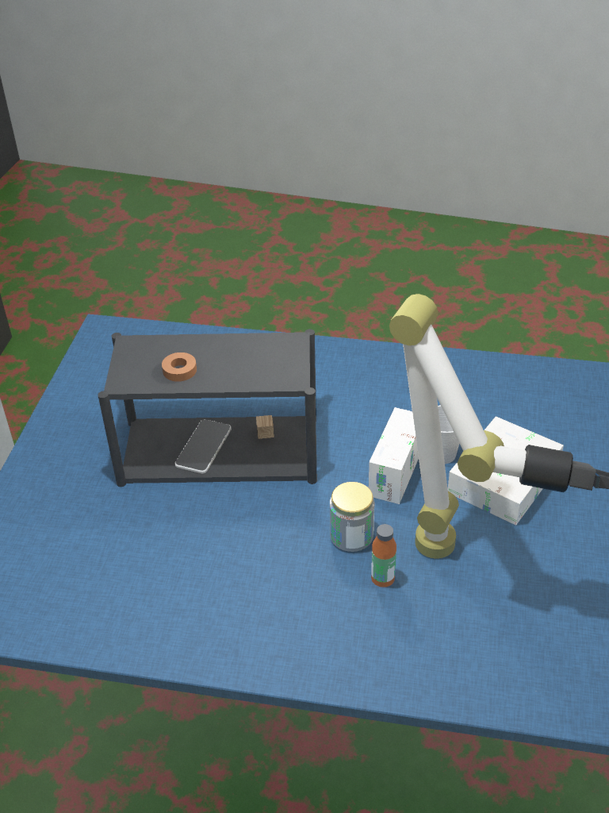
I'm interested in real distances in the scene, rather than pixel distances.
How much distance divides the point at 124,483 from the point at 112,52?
292.0cm

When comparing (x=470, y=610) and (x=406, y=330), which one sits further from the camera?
(x=470, y=610)

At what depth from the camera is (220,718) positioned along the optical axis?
267.1 cm

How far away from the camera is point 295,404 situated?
230.3cm

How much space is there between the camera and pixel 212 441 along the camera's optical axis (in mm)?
2187

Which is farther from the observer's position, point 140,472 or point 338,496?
point 140,472

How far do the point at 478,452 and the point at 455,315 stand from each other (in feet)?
7.74

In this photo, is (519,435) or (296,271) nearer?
(519,435)

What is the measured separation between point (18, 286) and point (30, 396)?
0.72 m

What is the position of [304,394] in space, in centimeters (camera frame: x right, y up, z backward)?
(-0.1, 2.4, -196.3)

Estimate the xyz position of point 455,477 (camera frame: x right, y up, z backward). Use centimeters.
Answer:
(30.6, -14.4, -204.6)

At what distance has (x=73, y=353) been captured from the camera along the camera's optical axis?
96.80 inches

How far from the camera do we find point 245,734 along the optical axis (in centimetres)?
263.5

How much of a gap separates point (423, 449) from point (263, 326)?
2.18m

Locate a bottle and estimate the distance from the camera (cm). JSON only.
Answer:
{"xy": [384, 556], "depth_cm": 185.4}

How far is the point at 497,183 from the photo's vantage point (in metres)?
4.33

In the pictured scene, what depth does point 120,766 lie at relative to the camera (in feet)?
8.45

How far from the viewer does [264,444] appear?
2188 millimetres

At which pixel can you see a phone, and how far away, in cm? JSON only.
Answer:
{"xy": [203, 446], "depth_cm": 217.5}
